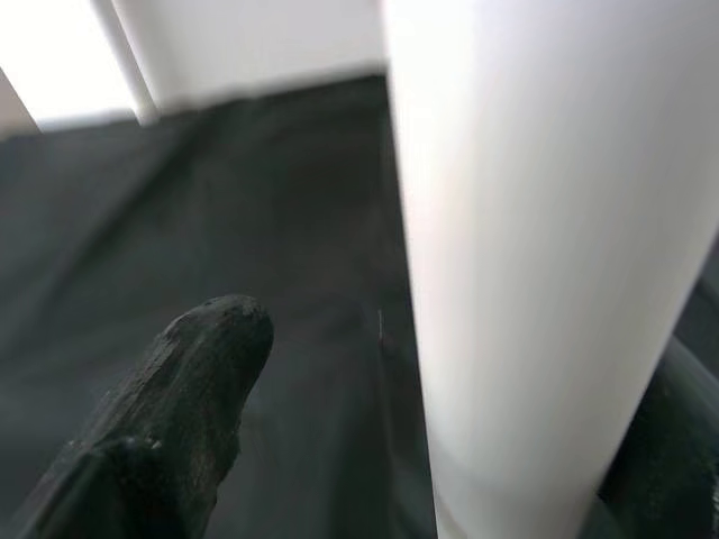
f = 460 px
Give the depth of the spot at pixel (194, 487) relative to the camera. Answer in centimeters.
6.7
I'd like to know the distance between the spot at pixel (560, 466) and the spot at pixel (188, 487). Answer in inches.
2.1
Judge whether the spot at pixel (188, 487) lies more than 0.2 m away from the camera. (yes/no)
no
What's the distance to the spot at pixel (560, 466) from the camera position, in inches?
2.5
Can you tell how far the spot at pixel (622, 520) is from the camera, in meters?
0.069
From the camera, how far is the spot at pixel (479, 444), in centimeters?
6.3
